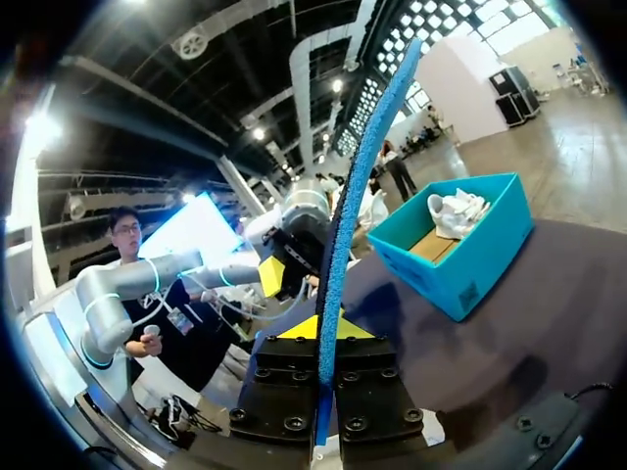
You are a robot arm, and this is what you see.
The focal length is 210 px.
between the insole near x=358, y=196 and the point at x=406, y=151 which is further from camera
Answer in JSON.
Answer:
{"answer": "point at x=406, y=151"}
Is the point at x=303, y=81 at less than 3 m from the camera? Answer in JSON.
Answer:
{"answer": false}
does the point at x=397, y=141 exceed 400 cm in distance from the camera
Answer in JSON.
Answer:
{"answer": true}
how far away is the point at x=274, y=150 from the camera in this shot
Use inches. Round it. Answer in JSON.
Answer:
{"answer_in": 270}
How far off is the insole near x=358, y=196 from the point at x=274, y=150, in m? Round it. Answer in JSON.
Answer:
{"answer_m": 7.80}
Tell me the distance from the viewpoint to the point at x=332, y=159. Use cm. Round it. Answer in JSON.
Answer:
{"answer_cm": 689}
